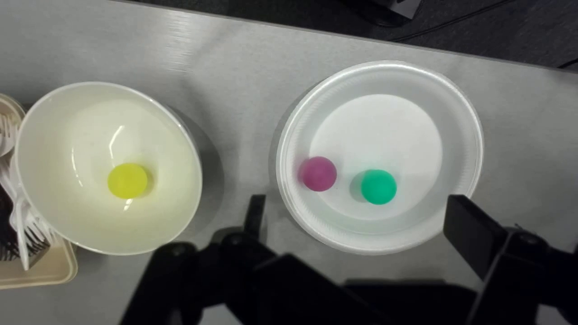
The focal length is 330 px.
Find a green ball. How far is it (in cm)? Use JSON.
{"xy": [378, 182], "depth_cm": 37.1}
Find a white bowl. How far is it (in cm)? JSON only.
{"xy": [386, 118], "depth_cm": 37.3}
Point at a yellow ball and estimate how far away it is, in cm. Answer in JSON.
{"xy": [127, 176], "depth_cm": 36.1}
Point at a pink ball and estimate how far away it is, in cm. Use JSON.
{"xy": [318, 170], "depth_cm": 35.9}
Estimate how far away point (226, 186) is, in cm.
40.3
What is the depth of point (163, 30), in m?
0.346
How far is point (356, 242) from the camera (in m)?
0.405
